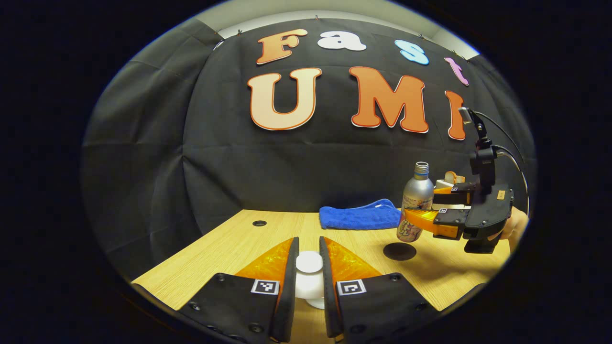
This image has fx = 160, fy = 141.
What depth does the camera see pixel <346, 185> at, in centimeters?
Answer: Estimated at 63.3 cm.
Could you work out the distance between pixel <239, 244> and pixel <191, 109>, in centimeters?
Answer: Roughly 71.6 cm.
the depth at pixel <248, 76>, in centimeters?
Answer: The camera is 52.2 cm from pixel <248, 76>.
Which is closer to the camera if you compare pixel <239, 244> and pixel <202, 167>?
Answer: It's pixel <239, 244>.
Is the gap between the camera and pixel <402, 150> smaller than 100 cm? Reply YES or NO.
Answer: YES.
